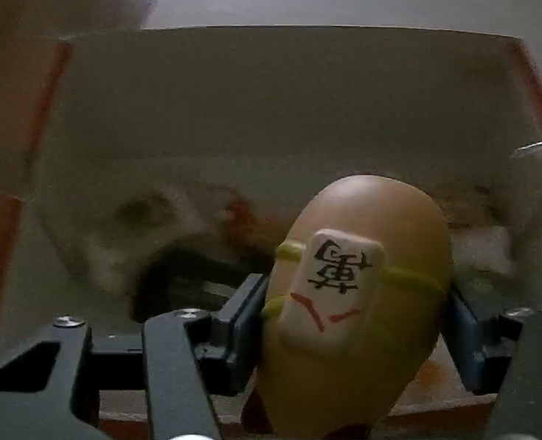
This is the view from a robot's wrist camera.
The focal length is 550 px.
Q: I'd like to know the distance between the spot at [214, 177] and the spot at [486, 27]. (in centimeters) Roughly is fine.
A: 31 cm.
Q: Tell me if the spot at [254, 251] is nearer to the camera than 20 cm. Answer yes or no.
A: No.
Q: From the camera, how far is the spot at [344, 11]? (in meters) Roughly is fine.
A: 0.49 m.
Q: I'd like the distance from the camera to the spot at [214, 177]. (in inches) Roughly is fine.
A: 15 in.
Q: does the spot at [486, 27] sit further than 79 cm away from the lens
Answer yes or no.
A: No.
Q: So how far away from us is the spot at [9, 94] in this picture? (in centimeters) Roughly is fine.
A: 154 cm.
